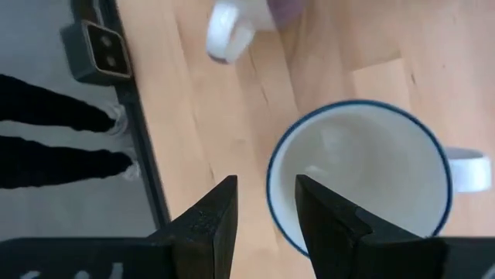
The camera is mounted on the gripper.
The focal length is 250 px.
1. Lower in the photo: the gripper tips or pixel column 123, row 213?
pixel column 123, row 213
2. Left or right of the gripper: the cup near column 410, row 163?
right
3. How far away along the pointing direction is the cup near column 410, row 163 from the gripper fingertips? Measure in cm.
2.5
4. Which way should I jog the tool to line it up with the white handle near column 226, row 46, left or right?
left
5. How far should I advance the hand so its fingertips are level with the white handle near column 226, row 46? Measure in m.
0.069
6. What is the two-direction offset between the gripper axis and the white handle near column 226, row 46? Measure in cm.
left by 2.2 and up by 5.6
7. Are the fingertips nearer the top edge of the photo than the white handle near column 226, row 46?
no
